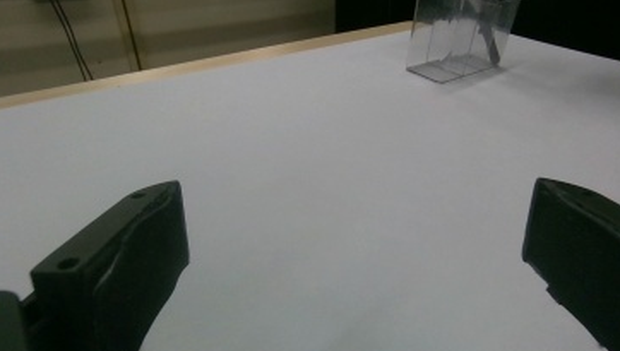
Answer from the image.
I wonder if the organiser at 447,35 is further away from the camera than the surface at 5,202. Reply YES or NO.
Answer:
YES
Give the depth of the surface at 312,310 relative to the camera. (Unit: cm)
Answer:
That's 18.8 cm.
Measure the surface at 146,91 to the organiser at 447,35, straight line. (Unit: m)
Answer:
Estimated: 0.332 m.
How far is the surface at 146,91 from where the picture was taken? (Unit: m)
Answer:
0.391 m, roughly.
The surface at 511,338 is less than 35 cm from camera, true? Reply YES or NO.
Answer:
YES
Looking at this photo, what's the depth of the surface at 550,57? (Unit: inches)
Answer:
Roughly 20.5 in from the viewpoint.
